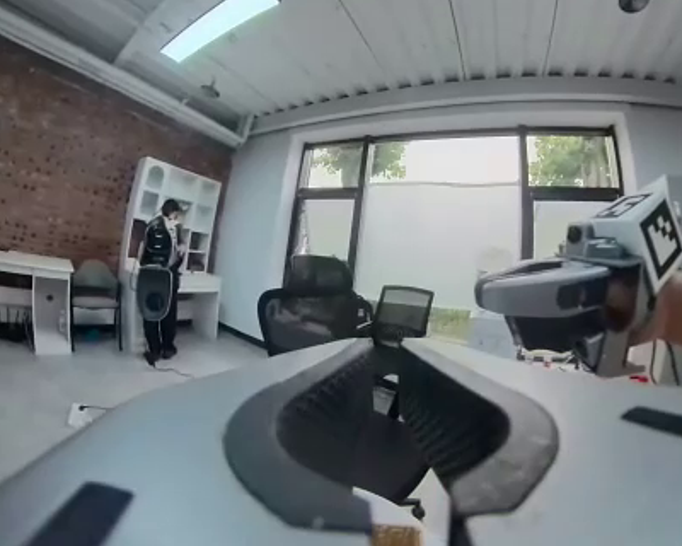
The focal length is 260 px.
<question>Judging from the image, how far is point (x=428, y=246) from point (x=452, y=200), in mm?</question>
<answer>Around 543 mm.</answer>
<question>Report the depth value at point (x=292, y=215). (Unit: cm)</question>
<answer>The camera is 334 cm from point (x=292, y=215).</answer>
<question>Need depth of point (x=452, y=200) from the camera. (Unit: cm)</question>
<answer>238 cm or so.</answer>
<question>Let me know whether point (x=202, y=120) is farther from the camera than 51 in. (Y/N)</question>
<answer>Y</answer>
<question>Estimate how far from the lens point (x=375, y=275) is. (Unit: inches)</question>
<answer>Somewhere near 113 in.</answer>
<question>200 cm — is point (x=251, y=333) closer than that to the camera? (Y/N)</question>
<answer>N</answer>
